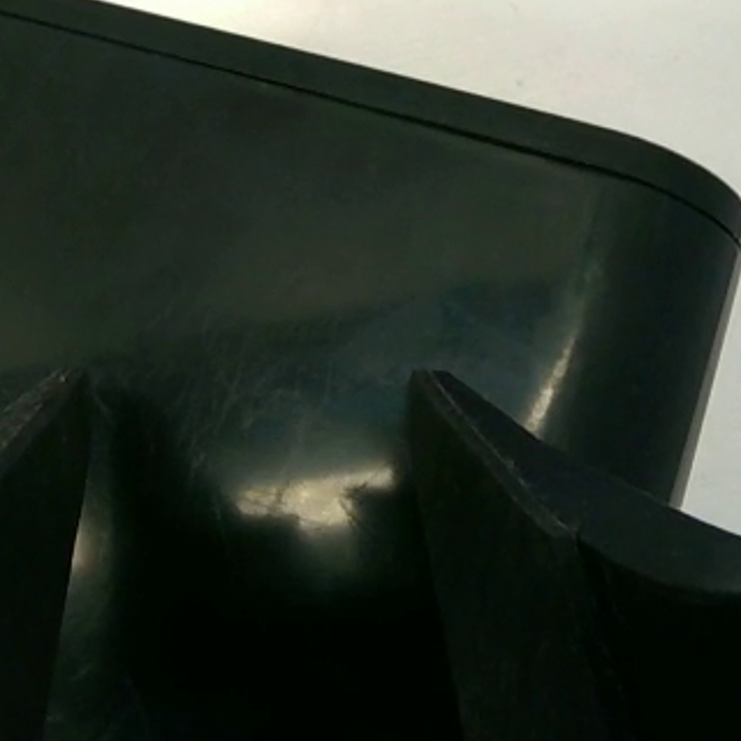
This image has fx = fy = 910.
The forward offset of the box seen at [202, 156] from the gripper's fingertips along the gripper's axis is 1.9 in.
